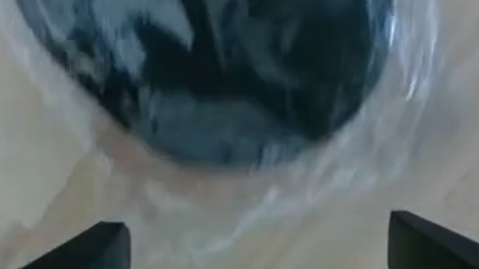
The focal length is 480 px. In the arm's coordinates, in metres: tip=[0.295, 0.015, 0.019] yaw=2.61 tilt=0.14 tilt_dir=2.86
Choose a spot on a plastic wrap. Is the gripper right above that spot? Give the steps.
Plastic wrap: at (210, 0)
Spot straight below the gripper: (234, 182)
Gap right in the image ≈ -0.007 m
Gap up in the image ≈ 0.050 m
Image right, in the arm's axes = (cos(yaw), sin(yaw)) = (cos(2.61), sin(2.61)) = (-0.862, 0.507)
Image up, in the arm's axes = (-sin(yaw), cos(yaw)) = (-0.507, -0.862)
Move = gap right × image right + gap up × image up = -0.007 × (-0.862, 0.507) + 0.050 × (-0.507, -0.862) = (-0.019, -0.047) m
Target = tip + move = (0.295, 0.015) + (-0.019, -0.047) = (0.276, -0.032) m
Length of the move = √((-0.019)² + (-0.047)²) = 0.051 m
Lined up (within 0.02 m)? 0.051 ≥ 0.02, so no
